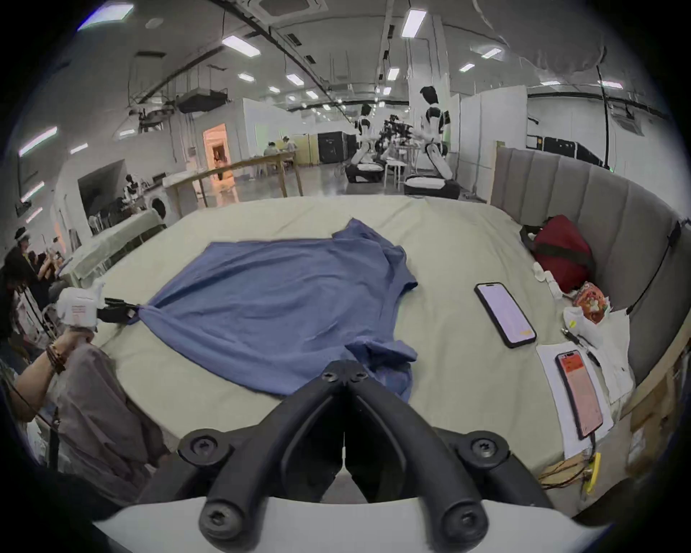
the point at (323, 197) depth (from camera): 1060 millimeters
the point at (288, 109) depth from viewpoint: 6026 millimeters
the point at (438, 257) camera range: 480 millimeters
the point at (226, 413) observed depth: 197 millimeters
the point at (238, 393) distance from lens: 223 millimeters
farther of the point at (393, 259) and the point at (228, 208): the point at (228, 208)
